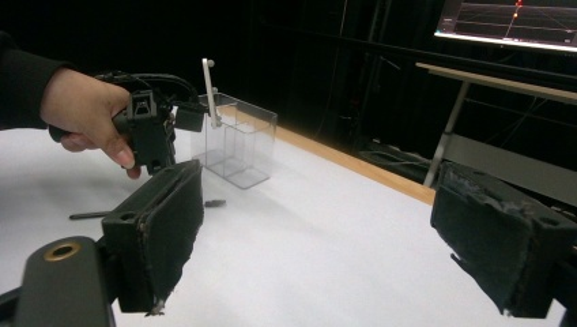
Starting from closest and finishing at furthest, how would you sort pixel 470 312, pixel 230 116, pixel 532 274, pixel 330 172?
pixel 532 274 → pixel 470 312 → pixel 230 116 → pixel 330 172

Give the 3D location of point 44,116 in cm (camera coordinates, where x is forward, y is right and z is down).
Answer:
(29.9, -24.8, -4.8)

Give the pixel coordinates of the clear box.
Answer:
(238, 139)

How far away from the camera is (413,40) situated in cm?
185.8

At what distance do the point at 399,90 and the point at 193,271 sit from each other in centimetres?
205.4

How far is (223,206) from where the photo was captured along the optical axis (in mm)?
380

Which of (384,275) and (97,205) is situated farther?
(97,205)

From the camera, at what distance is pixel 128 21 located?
93.8 centimetres

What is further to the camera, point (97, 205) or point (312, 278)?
point (97, 205)

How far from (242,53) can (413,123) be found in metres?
1.298

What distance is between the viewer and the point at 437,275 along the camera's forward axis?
12.44 inches

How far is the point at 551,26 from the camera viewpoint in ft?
3.909

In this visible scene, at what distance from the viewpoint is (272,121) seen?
15.99 inches

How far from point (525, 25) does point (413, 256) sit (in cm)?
142.1

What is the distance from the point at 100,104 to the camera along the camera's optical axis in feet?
1.013

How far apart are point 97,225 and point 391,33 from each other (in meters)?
2.016

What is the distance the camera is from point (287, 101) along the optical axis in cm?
182.5

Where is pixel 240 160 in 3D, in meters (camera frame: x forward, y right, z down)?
(0.403, -0.065, -0.004)
